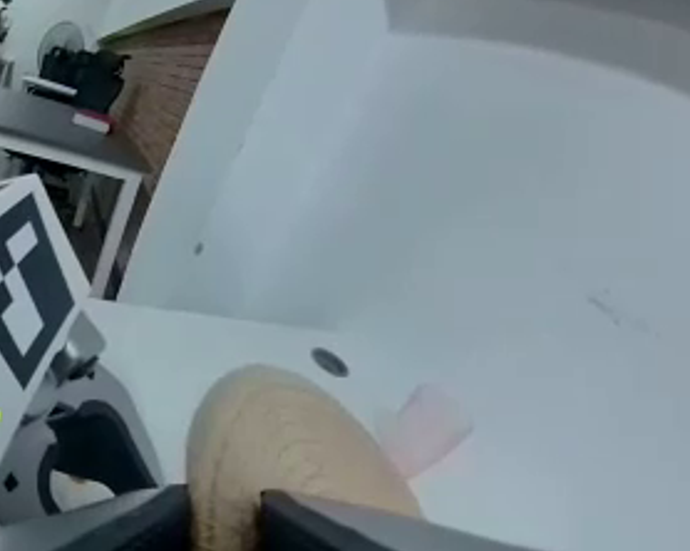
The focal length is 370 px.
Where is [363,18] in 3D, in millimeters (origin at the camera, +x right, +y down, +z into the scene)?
(65, -523, 716)

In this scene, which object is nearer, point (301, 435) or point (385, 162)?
point (301, 435)

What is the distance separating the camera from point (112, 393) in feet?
0.561

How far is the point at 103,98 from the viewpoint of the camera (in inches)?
73.06

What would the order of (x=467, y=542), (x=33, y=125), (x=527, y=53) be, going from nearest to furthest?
(x=467, y=542) → (x=527, y=53) → (x=33, y=125)

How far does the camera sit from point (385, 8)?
735 millimetres

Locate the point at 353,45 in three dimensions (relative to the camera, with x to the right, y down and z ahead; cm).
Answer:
(3.9, -47.1, 73.5)

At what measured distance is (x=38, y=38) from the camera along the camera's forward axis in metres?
2.945

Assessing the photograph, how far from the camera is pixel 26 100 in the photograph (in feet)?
4.185

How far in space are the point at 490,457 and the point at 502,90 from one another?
542 millimetres

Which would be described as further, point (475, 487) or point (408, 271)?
point (408, 271)

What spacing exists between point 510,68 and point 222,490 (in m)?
0.698

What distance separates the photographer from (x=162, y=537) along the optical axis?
74mm

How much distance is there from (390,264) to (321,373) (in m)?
0.231

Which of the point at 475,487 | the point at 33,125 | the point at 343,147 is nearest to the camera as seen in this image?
the point at 475,487

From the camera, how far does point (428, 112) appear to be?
0.671 meters

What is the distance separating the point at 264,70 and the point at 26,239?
716 mm

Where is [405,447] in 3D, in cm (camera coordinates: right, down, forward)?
(7.6, 19.2, 41.2)

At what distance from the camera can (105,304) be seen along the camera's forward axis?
0.390 m

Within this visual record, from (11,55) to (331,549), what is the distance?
17.269 feet

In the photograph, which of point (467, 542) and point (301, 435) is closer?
point (467, 542)

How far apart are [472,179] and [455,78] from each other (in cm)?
20.0

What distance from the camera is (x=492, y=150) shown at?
585 millimetres
